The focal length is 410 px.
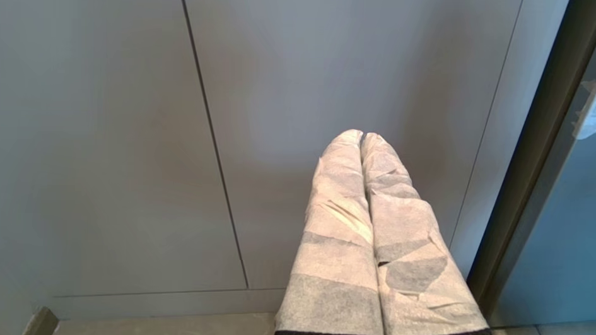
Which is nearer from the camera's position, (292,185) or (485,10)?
(485,10)

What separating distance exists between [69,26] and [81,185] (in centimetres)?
30.1

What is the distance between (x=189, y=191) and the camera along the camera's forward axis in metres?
0.766

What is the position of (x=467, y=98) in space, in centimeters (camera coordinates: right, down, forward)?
(27.3, -11.2, 64.5)

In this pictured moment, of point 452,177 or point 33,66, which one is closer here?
point 33,66

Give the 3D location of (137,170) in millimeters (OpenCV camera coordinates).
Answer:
(-276, 5, 729)

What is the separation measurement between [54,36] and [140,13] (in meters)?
0.125

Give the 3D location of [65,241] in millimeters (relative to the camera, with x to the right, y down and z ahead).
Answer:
(-463, 148, 847)

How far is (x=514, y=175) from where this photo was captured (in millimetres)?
754

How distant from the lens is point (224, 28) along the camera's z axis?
56.5cm

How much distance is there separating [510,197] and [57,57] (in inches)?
31.51

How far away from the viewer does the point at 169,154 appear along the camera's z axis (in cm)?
70.8

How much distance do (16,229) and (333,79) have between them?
0.678m

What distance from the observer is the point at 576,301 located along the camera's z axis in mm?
901

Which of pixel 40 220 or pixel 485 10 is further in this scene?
pixel 40 220

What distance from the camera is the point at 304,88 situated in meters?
0.630

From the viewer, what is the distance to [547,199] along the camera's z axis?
0.679m

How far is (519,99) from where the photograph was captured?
650 mm

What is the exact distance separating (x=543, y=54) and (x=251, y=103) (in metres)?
0.453

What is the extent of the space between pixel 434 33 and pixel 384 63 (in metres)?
0.081

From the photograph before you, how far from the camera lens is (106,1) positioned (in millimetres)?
538
